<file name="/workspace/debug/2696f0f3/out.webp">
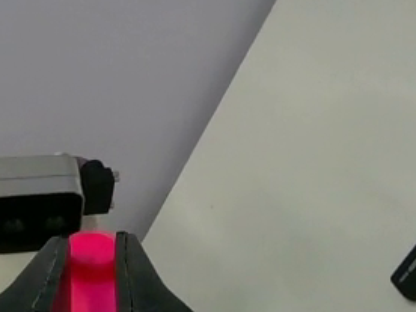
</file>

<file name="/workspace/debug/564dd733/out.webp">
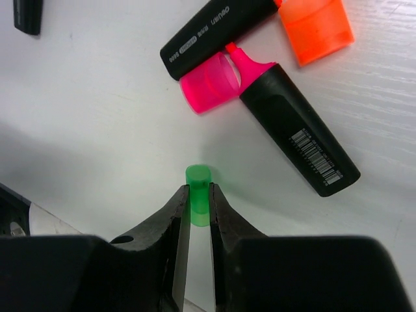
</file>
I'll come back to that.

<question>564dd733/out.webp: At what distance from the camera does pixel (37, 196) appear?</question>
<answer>About 11.4 inches</answer>
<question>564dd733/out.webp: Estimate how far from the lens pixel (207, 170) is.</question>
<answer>About 6.1 inches</answer>
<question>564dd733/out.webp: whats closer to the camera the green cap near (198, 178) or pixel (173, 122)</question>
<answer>The green cap near (198, 178)</answer>
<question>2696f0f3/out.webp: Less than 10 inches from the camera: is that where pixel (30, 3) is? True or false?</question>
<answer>False</answer>
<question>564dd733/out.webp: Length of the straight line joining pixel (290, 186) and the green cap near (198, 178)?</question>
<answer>About 2.2 inches</answer>
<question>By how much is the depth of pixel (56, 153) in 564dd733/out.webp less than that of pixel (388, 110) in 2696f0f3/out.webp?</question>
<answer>8.8 inches</answer>
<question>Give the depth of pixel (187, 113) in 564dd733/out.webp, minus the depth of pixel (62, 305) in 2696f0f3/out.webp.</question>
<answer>2.6 inches</answer>
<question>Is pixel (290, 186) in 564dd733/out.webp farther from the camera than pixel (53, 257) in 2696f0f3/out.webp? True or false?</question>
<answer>True</answer>
